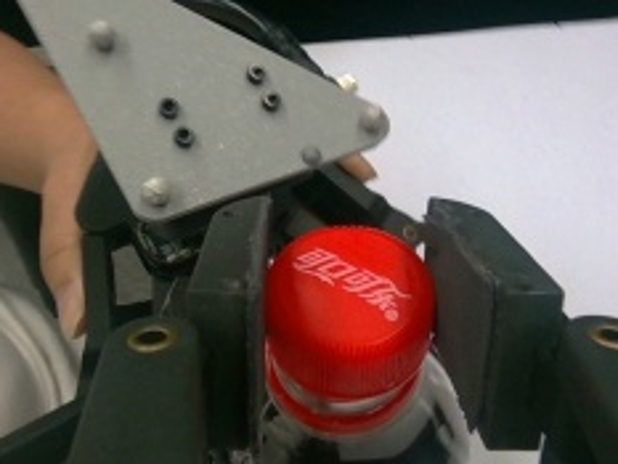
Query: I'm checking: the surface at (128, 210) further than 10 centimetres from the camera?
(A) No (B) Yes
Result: B
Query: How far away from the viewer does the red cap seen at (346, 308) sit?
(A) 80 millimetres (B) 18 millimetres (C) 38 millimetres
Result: A
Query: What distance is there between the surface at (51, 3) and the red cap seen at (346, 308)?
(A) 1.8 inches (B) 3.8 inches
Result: B
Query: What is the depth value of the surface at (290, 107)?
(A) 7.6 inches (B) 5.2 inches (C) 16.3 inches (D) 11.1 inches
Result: B
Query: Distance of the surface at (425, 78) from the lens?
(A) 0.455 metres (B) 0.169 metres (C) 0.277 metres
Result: A
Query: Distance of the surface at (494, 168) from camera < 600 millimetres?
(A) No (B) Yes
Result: B
